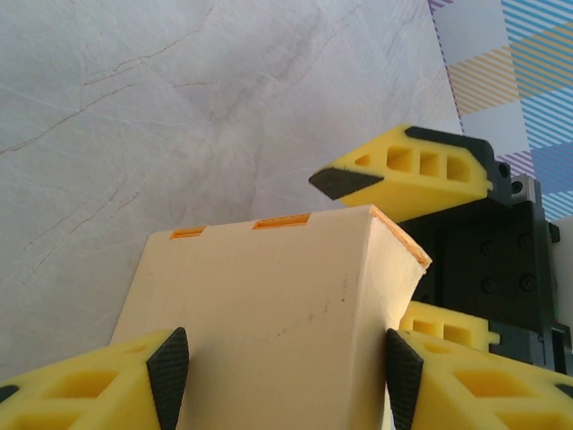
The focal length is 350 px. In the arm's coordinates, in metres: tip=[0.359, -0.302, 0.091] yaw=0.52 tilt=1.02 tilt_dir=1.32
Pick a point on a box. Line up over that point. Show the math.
Box: pixel (269, 305)
Going straight down, the gripper lands at: (284, 349)
Gap right in the image ≈ -0.008 m
Gap up in the image ≈ 0.012 m
Image right, in the arm's axes = (cos(yaw), sin(yaw)) = (cos(0.52), sin(0.52)) = (0.868, 0.497)
Image up, in the arm's axes = (-sin(yaw), cos(yaw)) = (-0.497, 0.868)
Move = gap right · image right + gap up · image up = -0.008 · (0.868, 0.497) + 0.012 · (-0.497, 0.868) = (-0.013, 0.006) m
Target = tip + move = (0.359, -0.302) + (-0.013, 0.006) = (0.346, -0.296) m
Length of the move = √((-0.013)² + 0.006²) = 0.014 m
Lined up before the move (within 0.02 m)? 0.014 < 0.02, so yes
